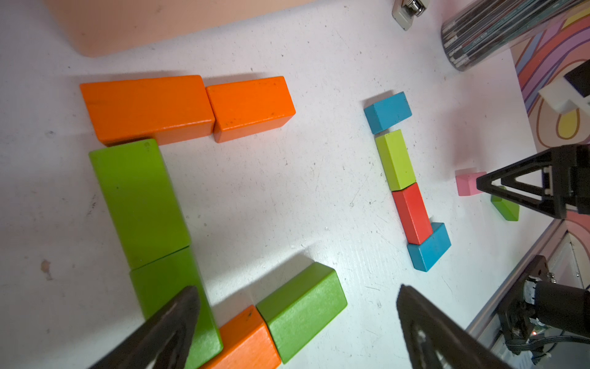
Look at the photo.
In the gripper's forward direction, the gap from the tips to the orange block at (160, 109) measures 6 cm.
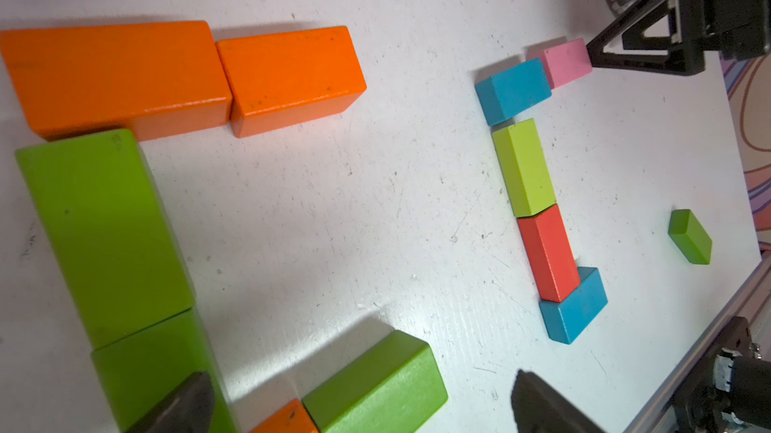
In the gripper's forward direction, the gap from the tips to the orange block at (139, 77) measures 5 cm.
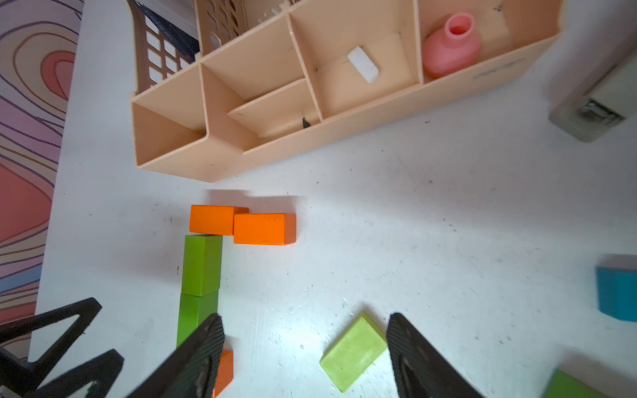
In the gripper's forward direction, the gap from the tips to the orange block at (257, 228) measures 13 cm.
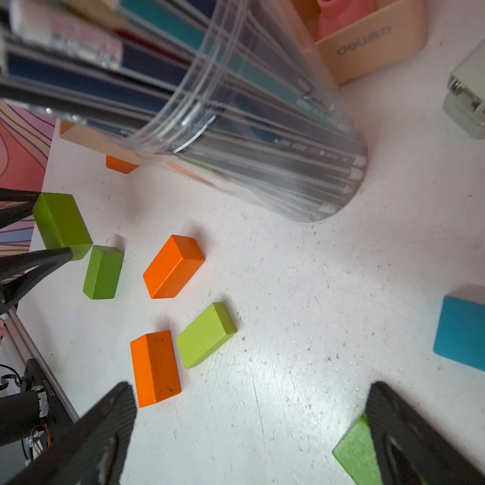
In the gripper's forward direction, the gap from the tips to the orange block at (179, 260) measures 16 cm.
